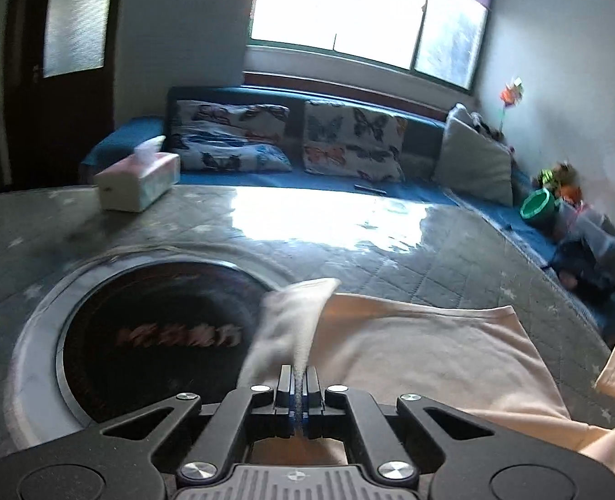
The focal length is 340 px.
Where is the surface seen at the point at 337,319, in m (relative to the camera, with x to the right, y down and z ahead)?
(0.029, 0.065, 0.313)

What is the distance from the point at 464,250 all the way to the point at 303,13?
252.6cm

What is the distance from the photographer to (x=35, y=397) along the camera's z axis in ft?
0.595

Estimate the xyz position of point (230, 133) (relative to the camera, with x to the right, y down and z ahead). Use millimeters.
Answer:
(-385, -603, 1634)

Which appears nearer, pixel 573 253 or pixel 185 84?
pixel 573 253

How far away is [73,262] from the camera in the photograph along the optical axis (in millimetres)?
326

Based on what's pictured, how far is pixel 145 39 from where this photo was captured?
1481 mm

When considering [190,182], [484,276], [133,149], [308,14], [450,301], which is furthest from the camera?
[308,14]

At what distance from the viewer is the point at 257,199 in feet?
1.751

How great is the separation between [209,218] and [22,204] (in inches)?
13.85

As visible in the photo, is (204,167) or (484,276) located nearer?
(484,276)

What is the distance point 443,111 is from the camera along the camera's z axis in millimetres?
2467

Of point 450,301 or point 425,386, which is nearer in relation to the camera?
point 425,386

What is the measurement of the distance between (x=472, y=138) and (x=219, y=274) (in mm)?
2141

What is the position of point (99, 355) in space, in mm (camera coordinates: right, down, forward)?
(-176, 85, 236)

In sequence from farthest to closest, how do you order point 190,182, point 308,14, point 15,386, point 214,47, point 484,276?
point 308,14 > point 214,47 > point 190,182 > point 484,276 > point 15,386

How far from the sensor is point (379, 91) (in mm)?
2489

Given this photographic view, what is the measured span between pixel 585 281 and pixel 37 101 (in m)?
3.328

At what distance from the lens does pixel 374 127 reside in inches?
72.04

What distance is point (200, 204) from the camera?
1.598ft

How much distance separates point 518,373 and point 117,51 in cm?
218.6

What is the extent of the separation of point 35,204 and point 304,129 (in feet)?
5.036

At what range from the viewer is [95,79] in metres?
1.642
